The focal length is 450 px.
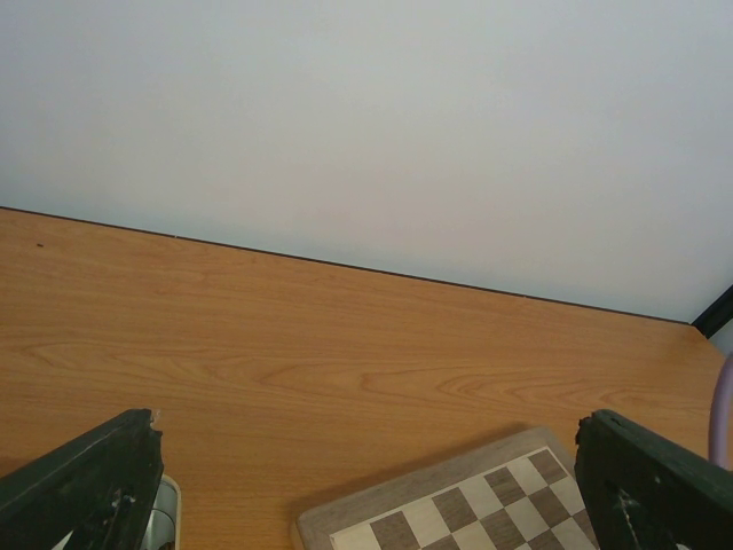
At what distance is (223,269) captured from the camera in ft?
1.780

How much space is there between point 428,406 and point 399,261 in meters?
0.248

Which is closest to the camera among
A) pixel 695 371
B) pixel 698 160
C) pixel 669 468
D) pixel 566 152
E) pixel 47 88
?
pixel 669 468

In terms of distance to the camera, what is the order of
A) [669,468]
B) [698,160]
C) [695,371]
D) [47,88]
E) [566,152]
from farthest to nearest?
[695,371] > [698,160] > [566,152] > [47,88] > [669,468]

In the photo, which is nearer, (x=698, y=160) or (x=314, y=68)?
(x=314, y=68)

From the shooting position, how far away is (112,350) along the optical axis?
40.9 cm

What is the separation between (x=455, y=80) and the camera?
50.6 centimetres

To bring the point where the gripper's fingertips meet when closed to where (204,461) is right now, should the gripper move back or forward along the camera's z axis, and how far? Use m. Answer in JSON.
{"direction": "forward", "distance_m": 0.262}

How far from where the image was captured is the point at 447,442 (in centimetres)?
44.6

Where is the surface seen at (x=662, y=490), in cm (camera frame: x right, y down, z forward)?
(4.6, 3.3, 6.8)

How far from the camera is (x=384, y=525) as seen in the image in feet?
1.113

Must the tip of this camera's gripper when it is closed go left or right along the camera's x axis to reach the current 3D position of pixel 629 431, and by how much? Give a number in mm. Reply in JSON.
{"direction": "right", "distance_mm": 46}

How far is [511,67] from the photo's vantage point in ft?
1.659

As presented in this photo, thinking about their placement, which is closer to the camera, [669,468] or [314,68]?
[669,468]

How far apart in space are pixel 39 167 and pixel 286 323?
13.06 inches

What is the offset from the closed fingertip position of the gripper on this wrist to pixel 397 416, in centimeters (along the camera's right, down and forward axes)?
(3.4, 10.7, 35.8)

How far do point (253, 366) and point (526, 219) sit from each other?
0.435m

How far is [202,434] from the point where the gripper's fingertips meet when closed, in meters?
0.325

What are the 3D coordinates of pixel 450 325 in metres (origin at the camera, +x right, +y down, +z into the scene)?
(0.117, 0.066, 0.596)

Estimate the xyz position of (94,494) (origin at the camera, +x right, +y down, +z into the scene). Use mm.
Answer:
(-44, 36, 73)

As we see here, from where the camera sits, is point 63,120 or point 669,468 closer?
point 669,468

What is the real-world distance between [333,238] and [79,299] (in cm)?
31.0

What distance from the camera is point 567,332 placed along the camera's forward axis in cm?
67.1

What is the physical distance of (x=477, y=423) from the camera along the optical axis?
0.477 metres

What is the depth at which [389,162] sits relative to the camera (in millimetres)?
559

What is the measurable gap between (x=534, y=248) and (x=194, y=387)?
1.708ft

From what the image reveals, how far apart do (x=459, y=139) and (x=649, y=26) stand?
238 millimetres
